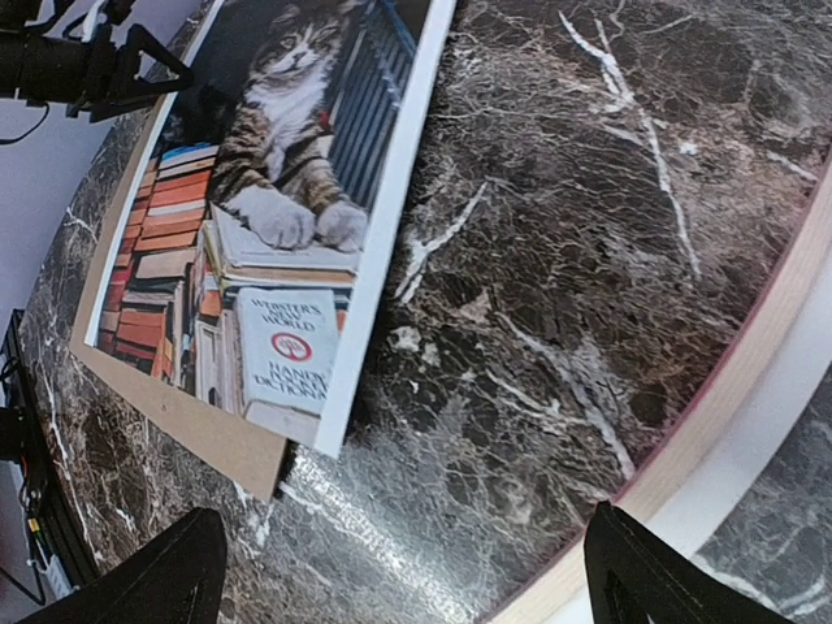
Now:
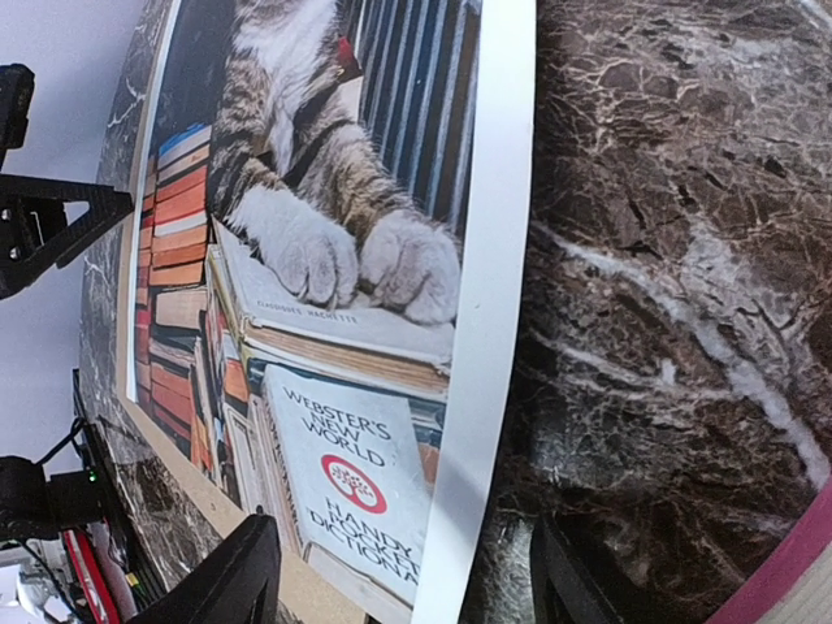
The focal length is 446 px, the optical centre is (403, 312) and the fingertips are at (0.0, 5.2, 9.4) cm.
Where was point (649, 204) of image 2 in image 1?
[564, 321]
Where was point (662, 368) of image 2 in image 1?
[552, 403]
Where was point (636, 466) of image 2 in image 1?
[530, 452]
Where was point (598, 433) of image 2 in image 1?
[513, 431]
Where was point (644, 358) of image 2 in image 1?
[544, 396]
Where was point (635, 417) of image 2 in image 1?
[534, 426]
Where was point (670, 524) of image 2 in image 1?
[544, 487]
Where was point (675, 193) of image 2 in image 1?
[579, 319]
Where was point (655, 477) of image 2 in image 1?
[540, 459]
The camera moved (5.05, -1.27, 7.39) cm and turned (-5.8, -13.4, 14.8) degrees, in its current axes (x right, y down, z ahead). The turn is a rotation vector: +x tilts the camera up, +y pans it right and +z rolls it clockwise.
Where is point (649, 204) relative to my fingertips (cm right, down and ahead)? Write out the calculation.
Same point in image 1: (564, 321)
Lens distortion: too large to triangulate
Depth by eye ≈ 8.1 cm
Right of the camera ≈ 5.1 cm
Down from the camera ≈ -2.2 cm
From the fingertips = (right, down, depth) - fingertips = (5.1, -2.2, 8.1) - (0.0, 5.2, 9.4) = (5.1, -7.4, -1.3) cm
If I closed now, would that point be between the fingertips? no
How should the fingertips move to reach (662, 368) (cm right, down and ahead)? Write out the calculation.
Same point in image 1: (552, 403)
Lens distortion: noticeable, but triangulation still works here
Corrected for the turn = (552, 403) rotated by (5.8, 13.4, -14.8) degrees = (692, 306)
Parallax in y = 306 - 368 = -62 px
Pixels from centre = 306 - 312 = -6 px
Depth = (focal length * move down - pixels from centre * move ahead) / parallax = (446 * (-1.27) - (-6) * 7.39) / (-62) = (-566.42 - (-44.34)) / (-62) = -522.08 / (-62) = 8.4 cm
Right of the camera ≈ 5.5 cm
Down from the camera ≈ 1.2 cm
From the fingertips = (right, down, depth) - fingertips = (5.5, 1.2, 8.4) - (0.0, 5.2, 9.4) = (5.5, -4.0, -1.0) cm
If I closed now, would that point be between the fingertips? no
